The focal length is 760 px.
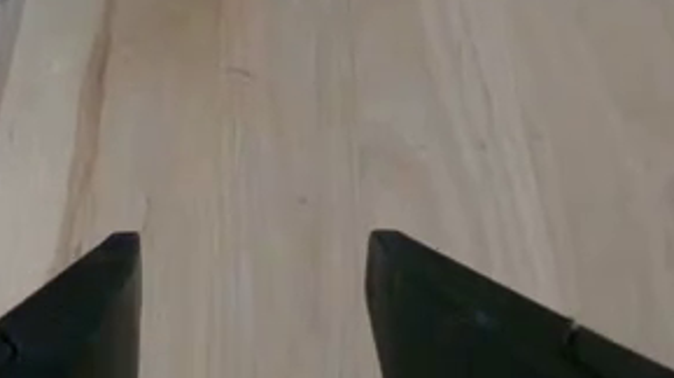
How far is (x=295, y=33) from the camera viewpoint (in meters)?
0.26

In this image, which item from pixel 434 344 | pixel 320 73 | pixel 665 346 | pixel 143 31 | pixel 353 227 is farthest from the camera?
pixel 143 31

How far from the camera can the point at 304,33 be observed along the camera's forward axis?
26.1cm

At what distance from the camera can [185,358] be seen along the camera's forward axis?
21.6 cm

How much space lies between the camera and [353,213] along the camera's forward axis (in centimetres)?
22.6

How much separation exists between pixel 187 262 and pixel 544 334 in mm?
165

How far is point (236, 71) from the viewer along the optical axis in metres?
0.26

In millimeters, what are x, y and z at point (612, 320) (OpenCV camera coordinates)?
(63, 31, 198)

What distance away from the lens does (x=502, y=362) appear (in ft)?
0.25

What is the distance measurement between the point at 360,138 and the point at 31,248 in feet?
0.38

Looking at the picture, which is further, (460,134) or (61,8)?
(61,8)

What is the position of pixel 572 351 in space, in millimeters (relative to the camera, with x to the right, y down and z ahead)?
(21, 15, 76)

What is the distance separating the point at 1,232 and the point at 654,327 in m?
0.20

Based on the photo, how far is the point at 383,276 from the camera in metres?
0.10

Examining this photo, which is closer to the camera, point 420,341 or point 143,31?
point 420,341

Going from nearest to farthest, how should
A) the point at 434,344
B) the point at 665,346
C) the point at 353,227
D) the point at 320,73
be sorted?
the point at 434,344 → the point at 665,346 → the point at 353,227 → the point at 320,73

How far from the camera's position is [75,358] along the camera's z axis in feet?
0.21

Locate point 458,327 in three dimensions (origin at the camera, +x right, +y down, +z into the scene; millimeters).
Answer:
(12, 14, 83)

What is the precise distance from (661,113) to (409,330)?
0.15 m

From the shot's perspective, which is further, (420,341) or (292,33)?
(292,33)

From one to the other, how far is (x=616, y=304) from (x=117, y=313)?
0.488 ft

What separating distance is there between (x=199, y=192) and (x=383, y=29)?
0.08 meters

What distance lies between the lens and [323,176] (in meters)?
0.23
